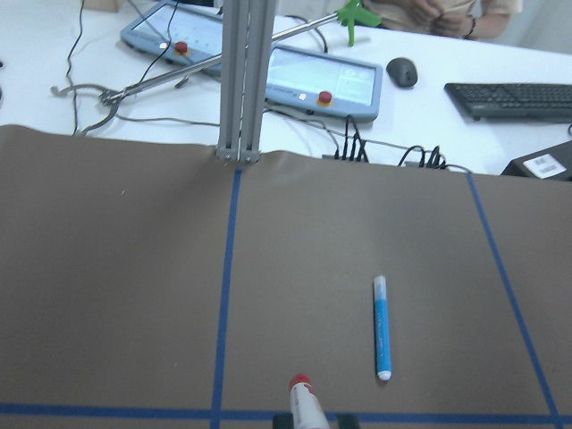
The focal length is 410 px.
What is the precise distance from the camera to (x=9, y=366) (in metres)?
0.438

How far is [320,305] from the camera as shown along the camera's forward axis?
0.533 m

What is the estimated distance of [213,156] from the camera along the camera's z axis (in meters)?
0.675

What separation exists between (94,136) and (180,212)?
1.163ft

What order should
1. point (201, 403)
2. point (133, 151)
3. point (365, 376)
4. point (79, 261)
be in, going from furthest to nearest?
point (133, 151), point (79, 261), point (365, 376), point (201, 403)

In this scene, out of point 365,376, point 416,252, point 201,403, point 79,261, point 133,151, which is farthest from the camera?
point 133,151

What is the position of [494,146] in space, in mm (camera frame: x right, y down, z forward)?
(491, -165, 976)

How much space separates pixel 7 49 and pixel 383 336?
1.044 m

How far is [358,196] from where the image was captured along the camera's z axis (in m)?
0.668

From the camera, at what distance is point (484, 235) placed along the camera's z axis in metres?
0.651

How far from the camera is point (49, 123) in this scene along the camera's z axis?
2.714 feet

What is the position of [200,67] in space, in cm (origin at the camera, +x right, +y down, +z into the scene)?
(-19.1, -33.3, 92.7)

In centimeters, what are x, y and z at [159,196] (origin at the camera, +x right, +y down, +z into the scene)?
(-18.7, -3.0, 61.3)

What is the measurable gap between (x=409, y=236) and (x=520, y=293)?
17.1 cm

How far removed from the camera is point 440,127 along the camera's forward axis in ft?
3.257

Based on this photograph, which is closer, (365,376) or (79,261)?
(365,376)

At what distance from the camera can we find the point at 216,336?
48.8cm

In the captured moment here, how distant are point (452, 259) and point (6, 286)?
1.940 feet

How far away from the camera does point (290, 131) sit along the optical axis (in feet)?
2.988

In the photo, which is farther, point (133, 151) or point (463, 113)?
point (463, 113)

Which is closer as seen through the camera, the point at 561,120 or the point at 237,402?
the point at 237,402

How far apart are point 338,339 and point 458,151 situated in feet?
2.047

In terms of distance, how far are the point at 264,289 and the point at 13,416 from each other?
29.4cm
